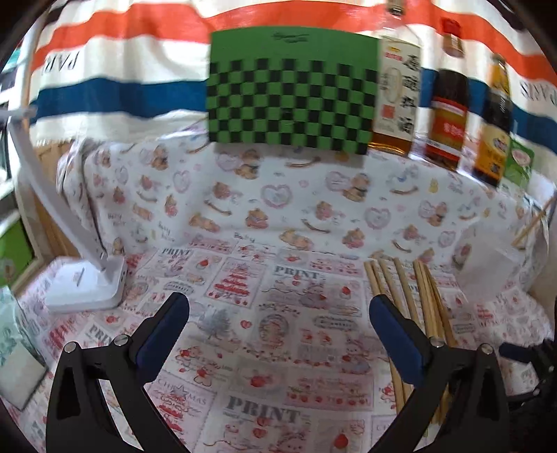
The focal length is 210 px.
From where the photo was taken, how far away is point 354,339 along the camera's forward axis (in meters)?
0.174

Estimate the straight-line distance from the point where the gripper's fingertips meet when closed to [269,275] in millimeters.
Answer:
119

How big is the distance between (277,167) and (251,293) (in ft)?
0.472

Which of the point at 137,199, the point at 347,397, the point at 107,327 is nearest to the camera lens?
the point at 347,397

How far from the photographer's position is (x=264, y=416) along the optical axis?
0.366 feet

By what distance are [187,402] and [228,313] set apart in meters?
0.099

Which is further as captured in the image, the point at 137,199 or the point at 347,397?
the point at 137,199

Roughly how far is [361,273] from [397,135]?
18.6 cm

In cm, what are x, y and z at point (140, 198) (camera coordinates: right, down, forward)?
(-21.9, -5.4, 28.9)

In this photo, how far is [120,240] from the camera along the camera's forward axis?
31.9cm

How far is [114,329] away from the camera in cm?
15.8

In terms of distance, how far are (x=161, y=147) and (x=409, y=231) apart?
36.0cm

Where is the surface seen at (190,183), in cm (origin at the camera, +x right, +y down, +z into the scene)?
(-11.3, -6.4, 26.0)

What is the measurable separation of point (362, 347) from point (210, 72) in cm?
30.9

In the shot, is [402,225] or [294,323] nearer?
[294,323]

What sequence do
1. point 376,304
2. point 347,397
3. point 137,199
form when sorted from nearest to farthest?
point 376,304 → point 347,397 → point 137,199

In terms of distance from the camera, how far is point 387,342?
3.18 inches

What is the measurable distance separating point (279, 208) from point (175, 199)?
0.478ft

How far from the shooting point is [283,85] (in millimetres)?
170

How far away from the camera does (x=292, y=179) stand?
243mm

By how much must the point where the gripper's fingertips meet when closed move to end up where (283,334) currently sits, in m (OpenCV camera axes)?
(0.006, 0.058, 0.050)

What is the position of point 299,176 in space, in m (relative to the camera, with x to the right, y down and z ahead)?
(0.025, -0.064, 0.240)

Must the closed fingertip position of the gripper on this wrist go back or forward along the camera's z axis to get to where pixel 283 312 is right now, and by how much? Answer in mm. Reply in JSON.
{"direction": "forward", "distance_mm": 72}

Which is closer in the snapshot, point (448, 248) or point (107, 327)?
point (107, 327)

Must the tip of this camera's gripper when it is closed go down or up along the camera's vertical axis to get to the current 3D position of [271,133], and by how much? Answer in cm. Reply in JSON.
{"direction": "up", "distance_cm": 13.5}

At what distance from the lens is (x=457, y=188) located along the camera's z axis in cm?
20.9

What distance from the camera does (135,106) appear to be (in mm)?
223
